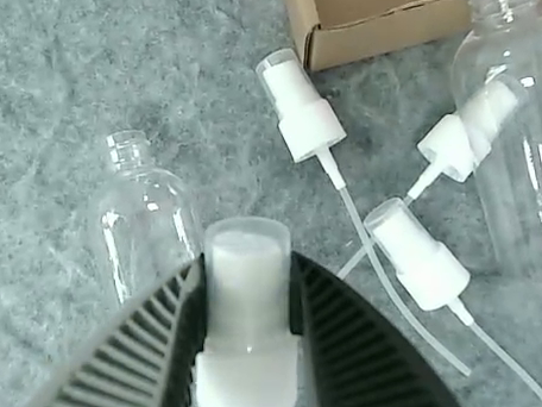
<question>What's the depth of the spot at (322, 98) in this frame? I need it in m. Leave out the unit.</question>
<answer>0.219</answer>
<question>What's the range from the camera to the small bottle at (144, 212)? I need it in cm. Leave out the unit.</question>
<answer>22.1</answer>
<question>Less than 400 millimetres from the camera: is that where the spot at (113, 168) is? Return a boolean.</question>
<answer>True</answer>
